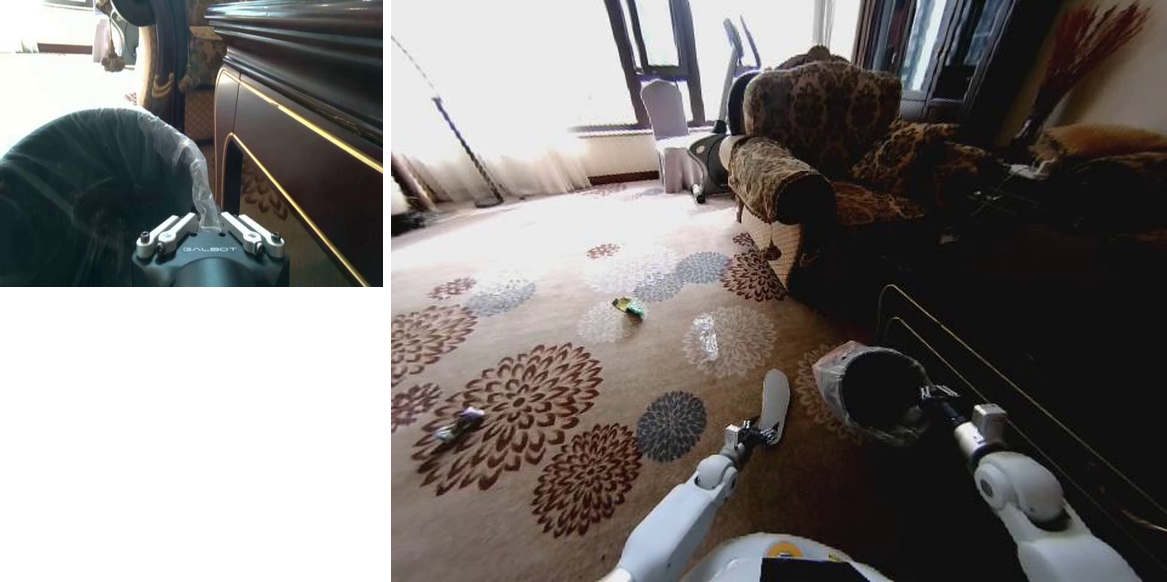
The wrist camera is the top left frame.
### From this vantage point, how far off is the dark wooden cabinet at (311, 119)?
26.3 centimeters

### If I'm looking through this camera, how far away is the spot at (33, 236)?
21.1 centimeters

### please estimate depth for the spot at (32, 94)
146.9 centimeters

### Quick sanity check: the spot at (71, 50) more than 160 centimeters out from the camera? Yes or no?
yes

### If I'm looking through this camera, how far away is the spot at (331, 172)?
23.8 centimeters

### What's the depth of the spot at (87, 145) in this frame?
23.0 centimeters

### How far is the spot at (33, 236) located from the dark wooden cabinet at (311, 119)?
35.3 centimeters

